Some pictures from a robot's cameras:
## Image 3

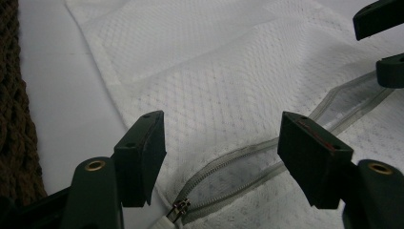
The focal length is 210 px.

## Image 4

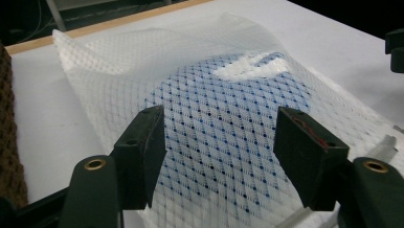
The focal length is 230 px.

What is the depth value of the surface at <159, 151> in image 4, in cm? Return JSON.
{"answer_cm": 8.8}
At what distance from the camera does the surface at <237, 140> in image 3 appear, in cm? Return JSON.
{"answer_cm": 13.7}
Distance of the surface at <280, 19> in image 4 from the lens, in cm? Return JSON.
{"answer_cm": 40.8}
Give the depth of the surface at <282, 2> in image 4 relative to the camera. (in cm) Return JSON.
{"answer_cm": 46.5}
